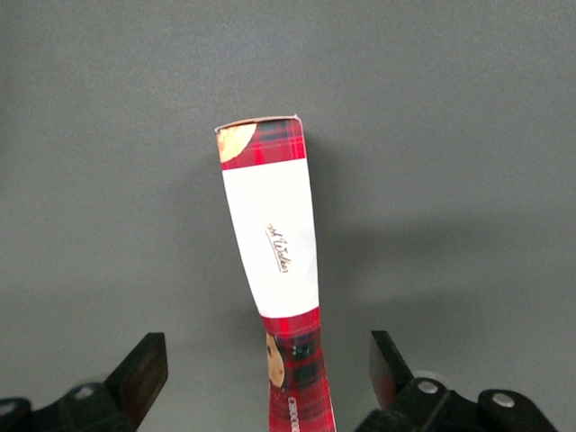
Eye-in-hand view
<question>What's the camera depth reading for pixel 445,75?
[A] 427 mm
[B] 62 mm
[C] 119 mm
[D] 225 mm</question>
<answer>D</answer>
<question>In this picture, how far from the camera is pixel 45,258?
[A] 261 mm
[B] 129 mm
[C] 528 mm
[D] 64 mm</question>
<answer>A</answer>
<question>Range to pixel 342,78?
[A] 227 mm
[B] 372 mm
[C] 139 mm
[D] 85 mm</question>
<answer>A</answer>
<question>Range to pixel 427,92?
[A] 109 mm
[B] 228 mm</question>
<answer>B</answer>
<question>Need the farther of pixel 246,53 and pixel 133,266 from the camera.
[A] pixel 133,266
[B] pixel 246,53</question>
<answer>A</answer>
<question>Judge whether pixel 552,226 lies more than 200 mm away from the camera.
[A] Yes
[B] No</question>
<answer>A</answer>
